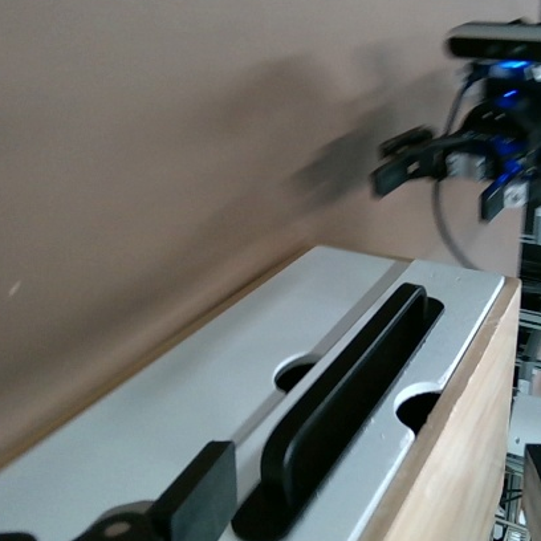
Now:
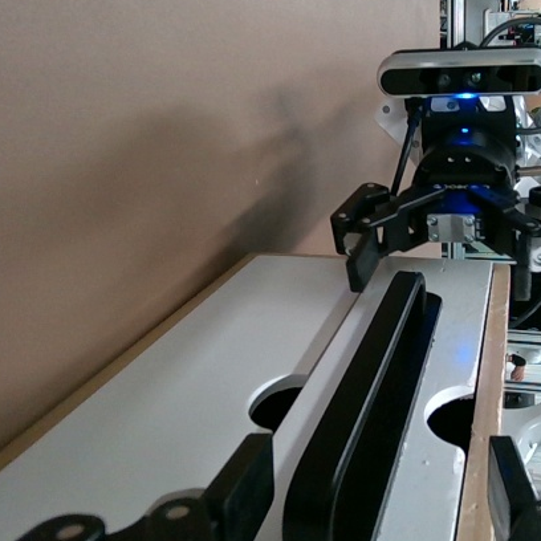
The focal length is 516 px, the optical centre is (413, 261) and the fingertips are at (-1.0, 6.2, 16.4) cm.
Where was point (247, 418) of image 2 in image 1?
[271, 384]
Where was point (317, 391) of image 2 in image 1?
[319, 371]
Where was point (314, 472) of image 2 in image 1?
[285, 433]
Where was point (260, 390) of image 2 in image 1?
[284, 363]
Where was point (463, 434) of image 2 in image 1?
[419, 420]
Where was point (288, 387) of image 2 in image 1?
[307, 363]
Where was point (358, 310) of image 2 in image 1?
[376, 307]
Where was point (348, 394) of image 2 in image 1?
[327, 378]
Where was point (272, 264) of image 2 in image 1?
[325, 255]
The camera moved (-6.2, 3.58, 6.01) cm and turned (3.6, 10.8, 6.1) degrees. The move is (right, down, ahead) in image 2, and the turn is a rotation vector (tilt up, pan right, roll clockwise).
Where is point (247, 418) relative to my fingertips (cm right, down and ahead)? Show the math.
Same point in image 1: (271, 384)
Lens distortion: small
Without the rotation = (271, 384) rotated by (-3.6, -10.8, -6.1) degrees = (173, 451)
Parallax in x = 173 − 247 = -74 px
Pixels from centre = 173 − 413 = -240 px
Depth = (focal length × move right − pixels from centre × move ahead) / parallax = (516 × (-6.2) − (-240) × 6.01) / (-74) = (-3199.2 − (-1442.4)) / (-74) = -1756.8 / (-74) = 23.7 cm
Right of the camera = (x − centre x) × depth / focal length = (247 − 413) × 23.7 / 516 = -7.6 cm
Down from the camera = (y − centre y) × depth / focal length = (418 − 261) × 23.7 / 516 = 7.2 cm
From the fingertips = (right, down, depth) − fingertips = (-7.6, 7.2, 23.7) − (-1.0, 6.2, 16.4) = (-6.6, 1.0, 7.3) cm
Between the fingers? no
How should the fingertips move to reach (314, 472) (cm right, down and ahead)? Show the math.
Same point in image 1: (285, 433)
Lens distortion: small
Without the rotation = (285, 433) rotated by (-3.6, -10.8, -6.1) degrees = (194, 502)
Parallax in x = 194 − 314 = -120 px
Pixels from centre = 194 − 413 = -219 px
Depth = (focal length × move right − pixels from centre × move ahead) / parallax = (516 × (-6.2) − (-219) × 6.01) / (-120) = (-3199.2 − (-1316.19)) / (-120) = -1883.01 / (-120) = 15.7 cm
Right of the camera = (x − centre x) × depth / focal length = (314 − 413) × 15.7 / 516 = -3.0 cm
Down from the camera = (y − centre y) × depth / focal length = (472 − 261) × 15.7 / 516 = 6.4 cm
From the fingertips = (right, down, depth) − fingertips = (-3.0, 6.4, 15.7) − (-1.0, 6.2, 16.4) = (-2.0, 0.2, -0.7) cm
Between the fingers? maybe
